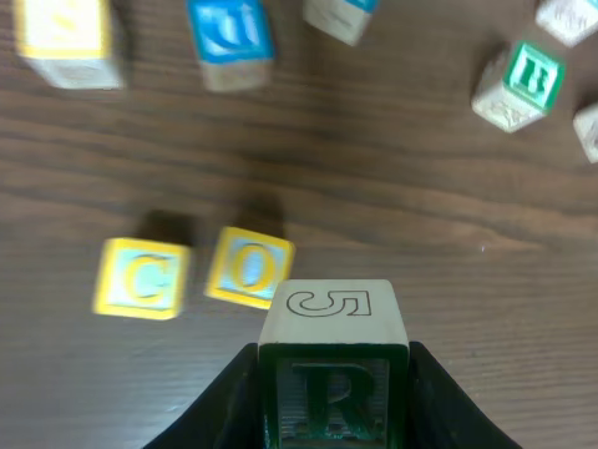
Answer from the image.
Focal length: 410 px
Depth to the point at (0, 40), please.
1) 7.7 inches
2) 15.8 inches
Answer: 1)
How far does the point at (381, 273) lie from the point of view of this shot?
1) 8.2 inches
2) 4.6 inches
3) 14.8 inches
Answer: 1)
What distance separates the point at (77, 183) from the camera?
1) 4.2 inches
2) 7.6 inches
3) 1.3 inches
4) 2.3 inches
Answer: 2)
